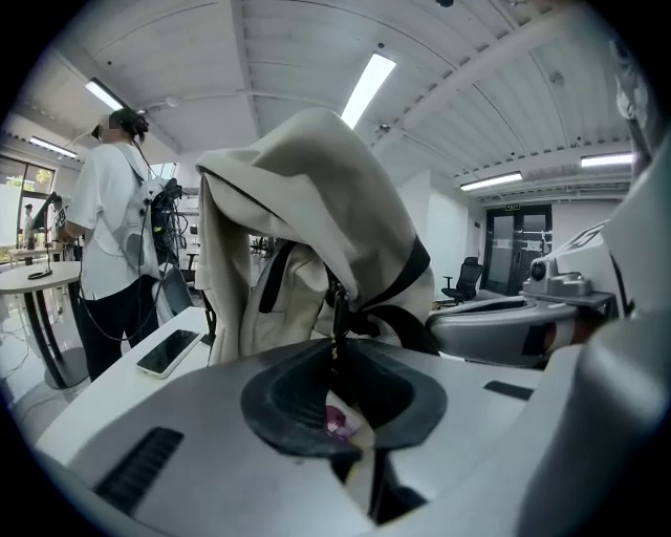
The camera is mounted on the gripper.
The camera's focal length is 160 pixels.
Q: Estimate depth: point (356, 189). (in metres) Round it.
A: roughly 0.11 m
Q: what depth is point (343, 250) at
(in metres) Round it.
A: roughly 0.12 m
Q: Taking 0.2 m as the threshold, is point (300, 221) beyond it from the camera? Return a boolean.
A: false
